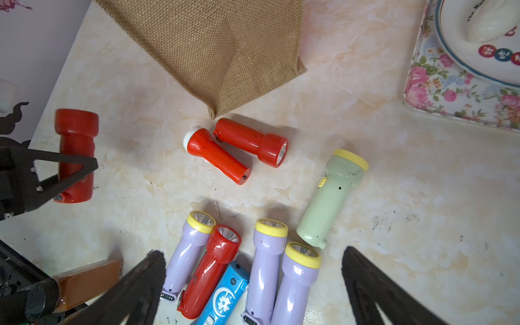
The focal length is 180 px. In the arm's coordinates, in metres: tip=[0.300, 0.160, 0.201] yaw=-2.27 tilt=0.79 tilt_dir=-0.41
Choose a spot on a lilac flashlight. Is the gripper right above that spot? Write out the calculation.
Lilac flashlight: pixel (269, 237)
Spot straight below the gripper: (287, 232)
Error right in the image: about -0.021 m
Error up in the image: about -0.006 m
Image right, in the arm's axes = (cos(yaw), sin(yaw)) = (cos(-2.27), sin(-2.27)) = (-0.644, -0.765)
Image up, in the arm's axes = (-sin(yaw), cos(yaw)) = (0.765, -0.644)
Move = error right * image right + error up * image up = -0.021 * (-0.644, -0.765) + (-0.006) * (0.765, -0.644) = (0.009, 0.020) m
Target = tip + move = (0.300, 0.160) + (0.009, 0.020) = (0.309, 0.180) m
Distance to move = sqrt(0.009^2 + 0.020^2) = 0.022 m
Lined up (within 0.02 m)? 0.022 >= 0.02, so no
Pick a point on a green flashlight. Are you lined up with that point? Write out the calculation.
Green flashlight: pixel (345, 168)
Spot straight below the gripper: (287, 232)
Error right in the image: about 0.078 m
Error up in the image: about 0.073 m
Image right, in the arm's axes = (cos(yaw), sin(yaw)) = (cos(-2.27), sin(-2.27)) = (-0.644, -0.765)
Image up, in the arm's axes = (-sin(yaw), cos(yaw)) = (0.765, -0.644)
Move = error right * image right + error up * image up = 0.078 * (-0.644, -0.765) + 0.073 * (0.765, -0.644) = (0.006, -0.107) m
Target = tip + move = (0.300, 0.160) + (0.006, -0.107) = (0.306, 0.053) m
Distance to move = sqrt(0.006^2 + (-0.107)^2) = 0.107 m
Lined up (within 0.02 m)? 0.107 >= 0.02, so no
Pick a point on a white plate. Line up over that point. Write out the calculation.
White plate: pixel (454, 11)
Spot straight below the gripper: (287, 232)
Error right in the image: about 0.245 m
Error up in the image: about 0.278 m
Image right, in the arm's axes = (cos(yaw), sin(yaw)) = (cos(-2.27), sin(-2.27)) = (-0.644, -0.765)
Image up, in the arm's axes = (-sin(yaw), cos(yaw)) = (0.765, -0.644)
Move = error right * image right + error up * image up = 0.245 * (-0.644, -0.765) + 0.278 * (0.765, -0.644) = (0.055, -0.366) m
Target = tip + move = (0.300, 0.160) + (0.055, -0.366) = (0.355, -0.206) m
Distance to move = sqrt(0.055^2 + (-0.366)^2) = 0.370 m
Already lined up (within 0.02 m)? 0.370 >= 0.02, so no
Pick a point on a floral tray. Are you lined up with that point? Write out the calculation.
Floral tray: pixel (443, 90)
Spot straight below the gripper: (287, 232)
Error right in the image: about 0.221 m
Error up in the image: about 0.177 m
Image right, in the arm's axes = (cos(yaw), sin(yaw)) = (cos(-2.27), sin(-2.27)) = (-0.644, -0.765)
Image up, in the arm's axes = (-sin(yaw), cos(yaw)) = (0.765, -0.644)
Move = error right * image right + error up * image up = 0.221 * (-0.644, -0.765) + 0.177 * (0.765, -0.644) = (-0.007, -0.283) m
Target = tip + move = (0.300, 0.160) + (-0.007, -0.283) = (0.293, -0.123) m
Distance to move = sqrt((-0.007)^2 + (-0.283)^2) = 0.283 m
Lined up (within 0.02 m)? 0.283 >= 0.02, so no
